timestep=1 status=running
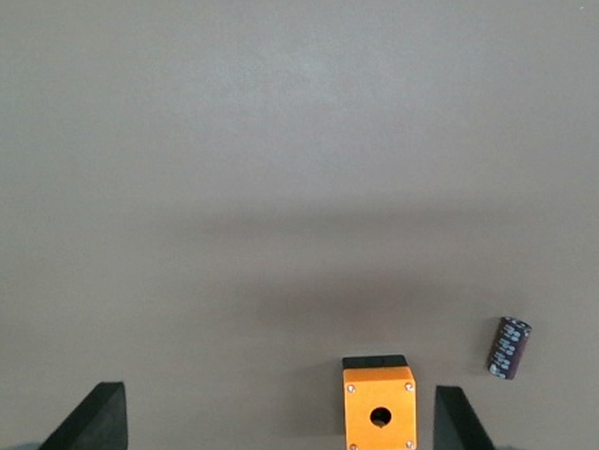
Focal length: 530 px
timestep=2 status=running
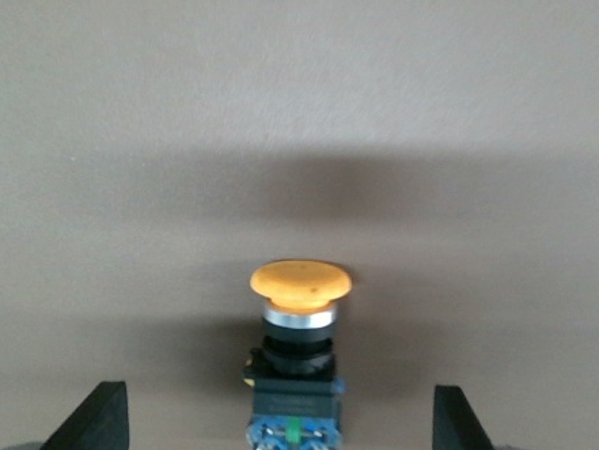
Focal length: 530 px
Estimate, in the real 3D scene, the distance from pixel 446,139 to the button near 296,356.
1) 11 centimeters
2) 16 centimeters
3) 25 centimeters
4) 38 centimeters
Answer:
1
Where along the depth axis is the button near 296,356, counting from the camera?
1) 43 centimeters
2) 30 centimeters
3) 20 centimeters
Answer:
3
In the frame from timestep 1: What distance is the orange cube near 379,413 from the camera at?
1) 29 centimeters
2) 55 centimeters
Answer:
2
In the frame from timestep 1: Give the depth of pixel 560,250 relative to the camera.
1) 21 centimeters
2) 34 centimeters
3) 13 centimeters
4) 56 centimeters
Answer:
4
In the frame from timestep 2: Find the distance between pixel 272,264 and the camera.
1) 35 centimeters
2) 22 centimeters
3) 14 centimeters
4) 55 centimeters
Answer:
2
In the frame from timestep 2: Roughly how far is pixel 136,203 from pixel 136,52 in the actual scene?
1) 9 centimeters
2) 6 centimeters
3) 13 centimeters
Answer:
2
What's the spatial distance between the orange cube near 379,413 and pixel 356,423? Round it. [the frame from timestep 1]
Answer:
3 centimeters
